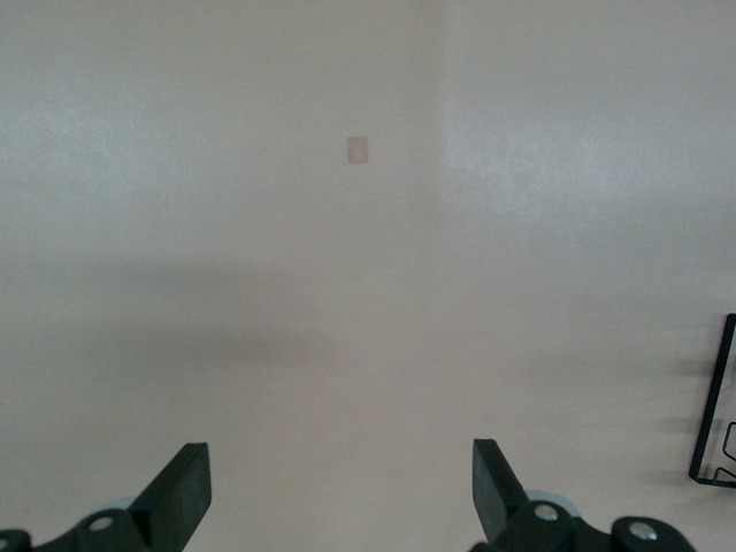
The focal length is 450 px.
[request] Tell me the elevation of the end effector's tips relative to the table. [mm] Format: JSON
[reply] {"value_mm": 384}
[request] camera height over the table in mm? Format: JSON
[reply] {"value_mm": 537}
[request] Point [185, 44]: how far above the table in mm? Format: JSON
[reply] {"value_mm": 0}
